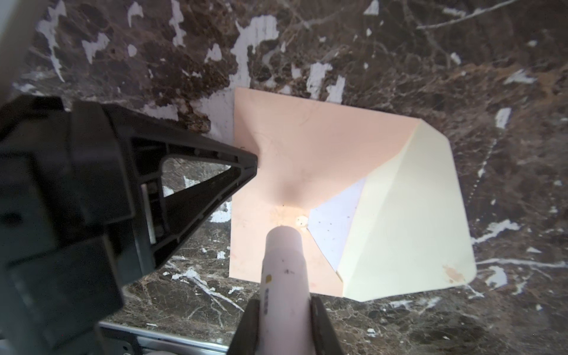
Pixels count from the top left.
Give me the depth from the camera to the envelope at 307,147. roughly 5.2 in
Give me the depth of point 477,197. roughly 5.4 in
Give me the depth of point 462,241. roughly 6.0 in
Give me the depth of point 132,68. roughly 4.9 in
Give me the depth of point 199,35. roughly 4.4 in
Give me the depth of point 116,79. roughly 5.0 in
